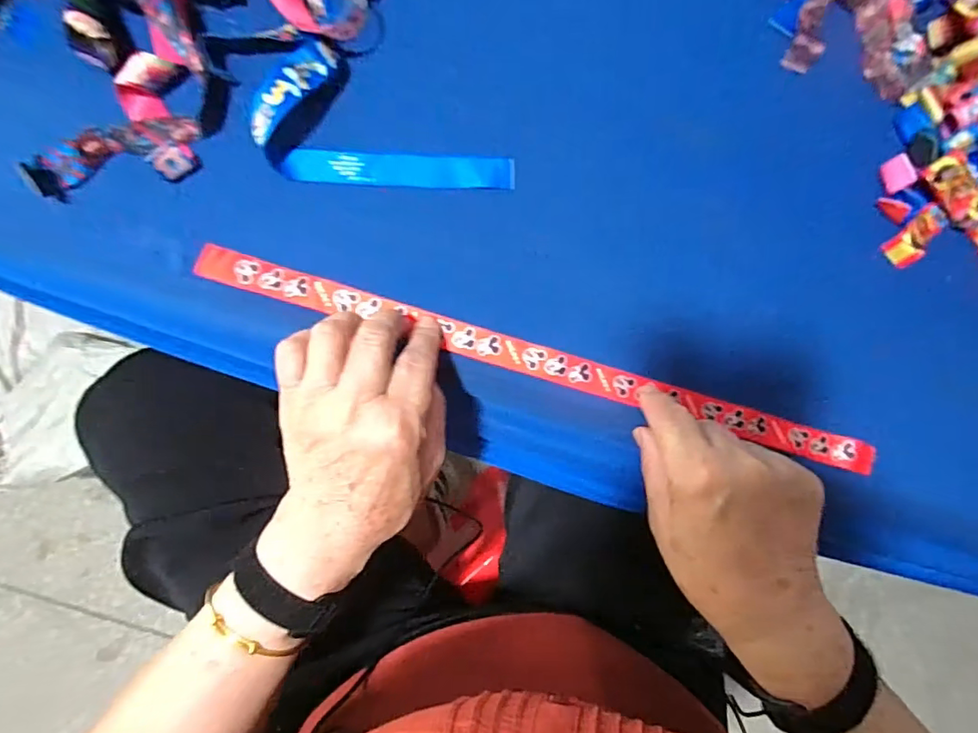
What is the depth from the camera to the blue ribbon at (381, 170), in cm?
33.4
